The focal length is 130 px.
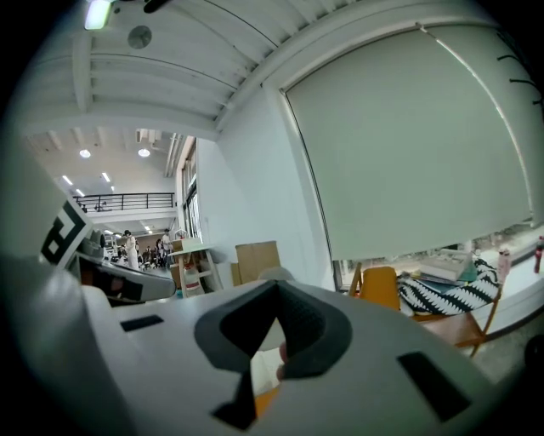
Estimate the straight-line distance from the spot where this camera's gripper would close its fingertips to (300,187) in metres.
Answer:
0.84

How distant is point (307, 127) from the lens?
1.02 metres

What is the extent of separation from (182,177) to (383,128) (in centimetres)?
708.0

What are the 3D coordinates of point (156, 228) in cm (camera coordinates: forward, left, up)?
(541.9, 633.3, -50.7)

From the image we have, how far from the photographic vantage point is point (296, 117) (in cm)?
108.1

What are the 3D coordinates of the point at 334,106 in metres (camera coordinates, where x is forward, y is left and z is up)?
(0.827, -0.488, 0.940)

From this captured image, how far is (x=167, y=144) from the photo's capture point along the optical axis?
4.23 meters

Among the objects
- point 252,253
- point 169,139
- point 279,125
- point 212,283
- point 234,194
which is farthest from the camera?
point 169,139

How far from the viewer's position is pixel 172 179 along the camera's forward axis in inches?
222.88

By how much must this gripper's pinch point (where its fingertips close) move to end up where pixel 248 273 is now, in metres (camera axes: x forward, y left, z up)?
(1.238, 0.296, -0.549)

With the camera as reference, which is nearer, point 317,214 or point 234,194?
point 317,214

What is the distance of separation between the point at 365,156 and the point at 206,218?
2447 millimetres

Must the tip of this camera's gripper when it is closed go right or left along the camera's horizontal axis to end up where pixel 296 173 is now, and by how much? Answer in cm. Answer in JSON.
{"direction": "right", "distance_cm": 15.2}

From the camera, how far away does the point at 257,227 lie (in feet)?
4.12

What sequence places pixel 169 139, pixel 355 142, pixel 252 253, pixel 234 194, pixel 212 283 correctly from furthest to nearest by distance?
pixel 169 139, pixel 212 283, pixel 234 194, pixel 252 253, pixel 355 142

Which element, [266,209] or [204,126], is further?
[204,126]

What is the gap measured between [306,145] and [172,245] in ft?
9.98

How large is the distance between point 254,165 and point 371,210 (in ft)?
3.58

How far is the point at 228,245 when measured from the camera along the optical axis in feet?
5.60

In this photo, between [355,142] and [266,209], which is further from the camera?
[266,209]

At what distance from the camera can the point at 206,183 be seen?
2178 millimetres

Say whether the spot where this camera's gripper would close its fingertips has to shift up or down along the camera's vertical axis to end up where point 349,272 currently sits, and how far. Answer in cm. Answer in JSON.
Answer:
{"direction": "down", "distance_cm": 40.9}

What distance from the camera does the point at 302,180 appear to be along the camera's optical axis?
0.90 m

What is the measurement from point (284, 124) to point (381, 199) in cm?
93.2

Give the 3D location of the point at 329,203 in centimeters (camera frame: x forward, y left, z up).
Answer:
(97.2, -41.9, 11.9)

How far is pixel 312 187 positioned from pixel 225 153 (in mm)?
1348

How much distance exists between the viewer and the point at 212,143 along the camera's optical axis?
6.346ft
